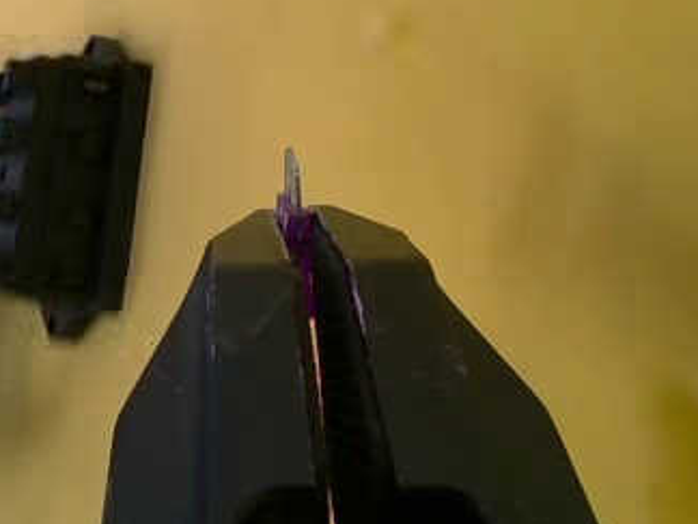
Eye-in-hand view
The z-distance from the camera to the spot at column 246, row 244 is 85 millimetres.
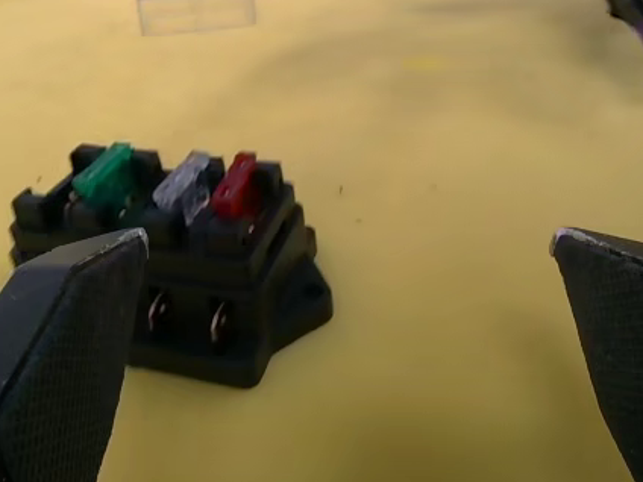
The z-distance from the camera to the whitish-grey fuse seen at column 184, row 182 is 132 millimetres.
